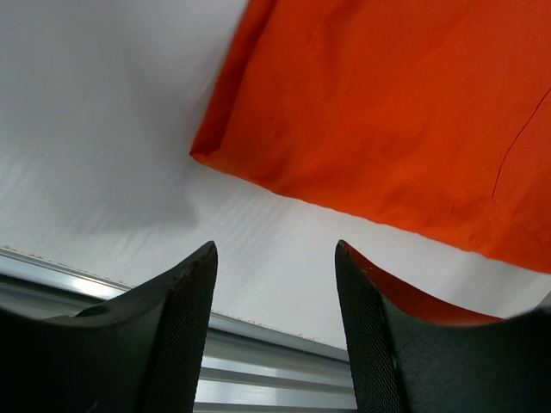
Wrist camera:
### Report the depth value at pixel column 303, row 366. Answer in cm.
approx. 28 cm

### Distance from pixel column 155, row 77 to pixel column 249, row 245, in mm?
approx. 96 mm

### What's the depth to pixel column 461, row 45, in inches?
approx. 7 in

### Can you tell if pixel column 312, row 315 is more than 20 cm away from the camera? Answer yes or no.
yes

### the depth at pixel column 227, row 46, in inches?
approx. 5 in

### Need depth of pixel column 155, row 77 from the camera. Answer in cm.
approx. 12 cm

